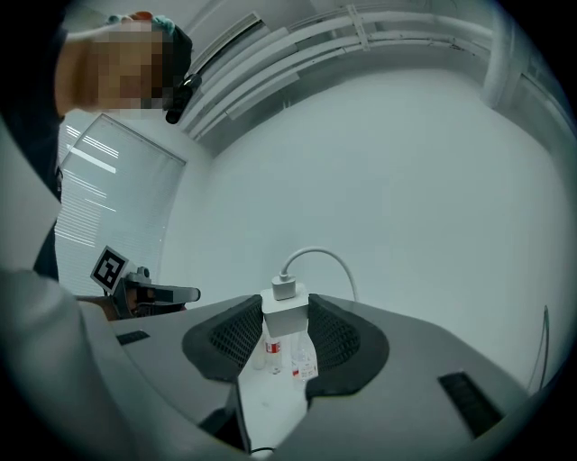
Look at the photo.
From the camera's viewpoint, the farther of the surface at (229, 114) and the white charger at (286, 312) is the surface at (229, 114).
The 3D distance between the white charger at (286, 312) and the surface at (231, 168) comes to 52.1 inches.
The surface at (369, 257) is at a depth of 18.3 inches.
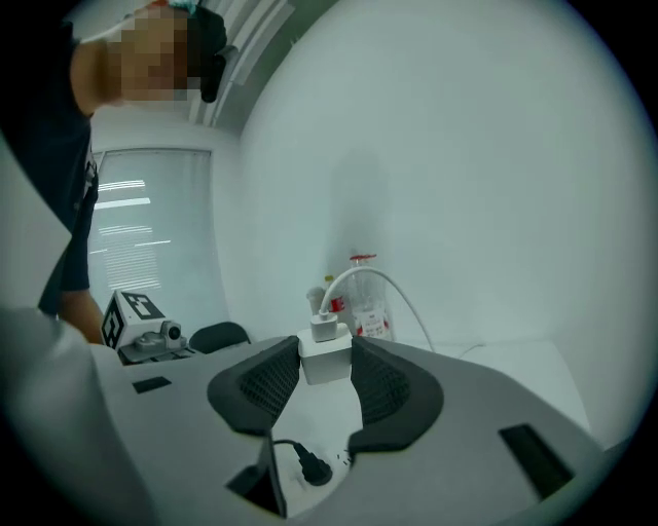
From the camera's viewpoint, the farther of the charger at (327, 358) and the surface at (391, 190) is the surface at (391, 190).
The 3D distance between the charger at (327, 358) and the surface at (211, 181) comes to 66.3 inches.
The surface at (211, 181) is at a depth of 44.4 inches.
